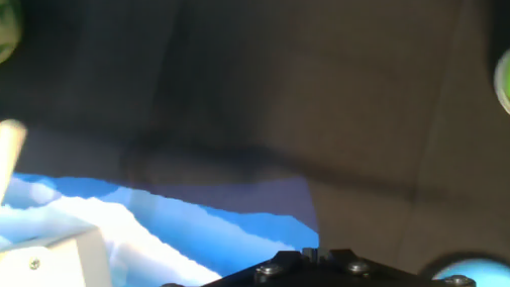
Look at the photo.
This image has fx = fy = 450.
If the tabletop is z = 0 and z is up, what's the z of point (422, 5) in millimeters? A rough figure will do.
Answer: It's 0 mm up.
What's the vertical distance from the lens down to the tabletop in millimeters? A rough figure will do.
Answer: It's 353 mm up.
